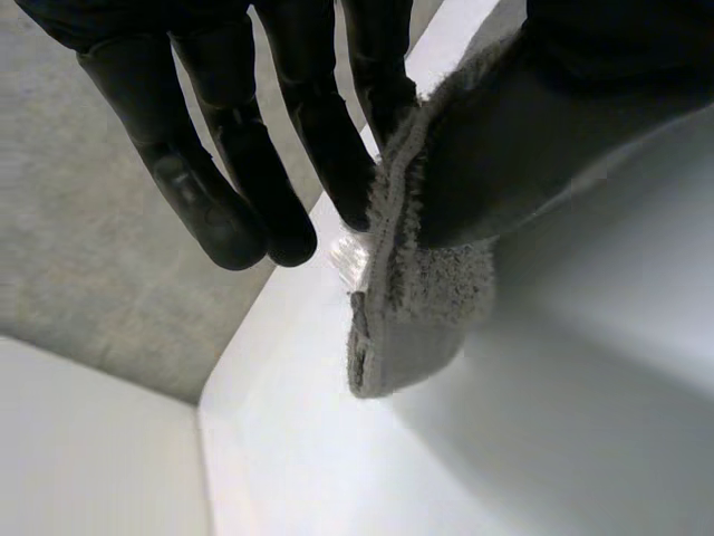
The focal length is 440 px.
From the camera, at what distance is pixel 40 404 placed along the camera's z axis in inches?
17.61

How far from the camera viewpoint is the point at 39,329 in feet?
1.756

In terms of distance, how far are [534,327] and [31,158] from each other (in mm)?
558

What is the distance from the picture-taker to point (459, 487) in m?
0.220

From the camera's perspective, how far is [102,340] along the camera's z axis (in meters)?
0.565

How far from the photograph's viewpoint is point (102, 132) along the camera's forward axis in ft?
1.688

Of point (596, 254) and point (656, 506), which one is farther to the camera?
point (596, 254)

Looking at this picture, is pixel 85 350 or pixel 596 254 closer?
pixel 596 254

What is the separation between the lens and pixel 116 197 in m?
0.536

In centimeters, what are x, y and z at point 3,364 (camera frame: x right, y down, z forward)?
(-38.3, 10.1, 47.0)

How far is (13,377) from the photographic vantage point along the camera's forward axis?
1.508 feet

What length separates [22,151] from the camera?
0.490 metres

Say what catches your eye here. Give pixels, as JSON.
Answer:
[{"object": "cloth", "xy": [418, 290]}]

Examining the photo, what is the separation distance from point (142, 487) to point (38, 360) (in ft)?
0.699

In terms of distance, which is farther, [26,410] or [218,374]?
[218,374]

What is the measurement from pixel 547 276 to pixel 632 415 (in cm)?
8.2

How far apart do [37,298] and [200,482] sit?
0.299 meters

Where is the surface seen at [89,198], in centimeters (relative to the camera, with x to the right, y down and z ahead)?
(-32.4, -8.9, 52.5)
